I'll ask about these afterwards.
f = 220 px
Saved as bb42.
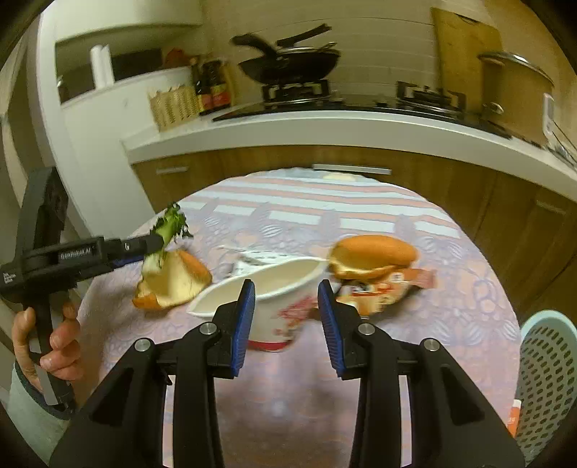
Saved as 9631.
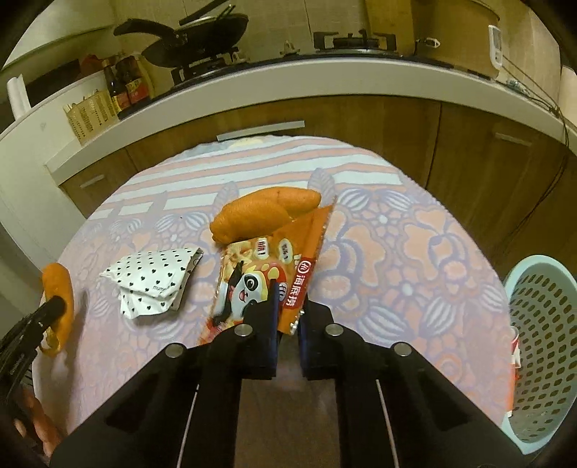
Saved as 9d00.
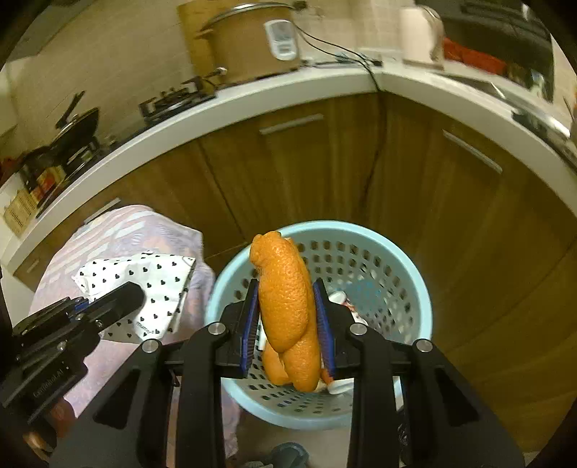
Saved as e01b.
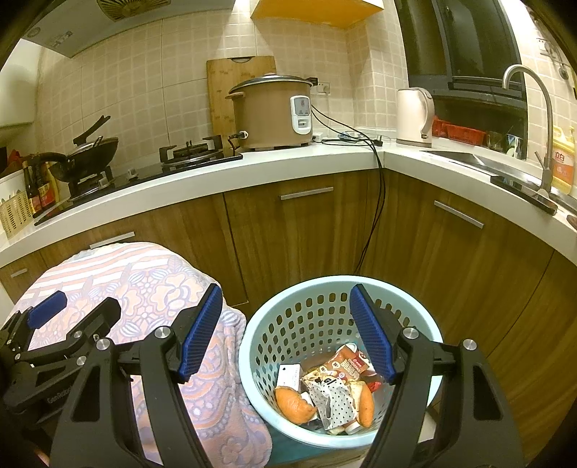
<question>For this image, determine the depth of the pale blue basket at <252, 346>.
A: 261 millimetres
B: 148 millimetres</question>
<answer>A</answer>
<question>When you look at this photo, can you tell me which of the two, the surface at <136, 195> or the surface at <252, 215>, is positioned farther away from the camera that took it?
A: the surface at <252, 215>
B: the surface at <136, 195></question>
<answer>A</answer>
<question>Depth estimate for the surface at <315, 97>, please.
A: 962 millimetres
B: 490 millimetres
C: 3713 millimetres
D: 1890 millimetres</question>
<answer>A</answer>
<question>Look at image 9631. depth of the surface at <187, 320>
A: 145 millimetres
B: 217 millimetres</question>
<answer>A</answer>
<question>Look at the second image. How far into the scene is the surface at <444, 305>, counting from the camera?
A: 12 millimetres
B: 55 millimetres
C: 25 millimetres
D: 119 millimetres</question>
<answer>D</answer>
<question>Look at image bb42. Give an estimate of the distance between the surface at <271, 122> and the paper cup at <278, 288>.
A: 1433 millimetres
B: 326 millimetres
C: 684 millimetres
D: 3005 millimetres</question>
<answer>B</answer>
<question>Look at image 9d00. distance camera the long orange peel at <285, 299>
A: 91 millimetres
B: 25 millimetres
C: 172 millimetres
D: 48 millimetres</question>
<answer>A</answer>
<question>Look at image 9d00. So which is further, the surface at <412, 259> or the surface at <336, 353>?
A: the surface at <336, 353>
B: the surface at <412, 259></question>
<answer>B</answer>
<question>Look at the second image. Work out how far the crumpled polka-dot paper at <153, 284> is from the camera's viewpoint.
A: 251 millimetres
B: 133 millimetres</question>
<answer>B</answer>
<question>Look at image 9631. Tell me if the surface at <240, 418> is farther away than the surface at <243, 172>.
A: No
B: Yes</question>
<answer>A</answer>
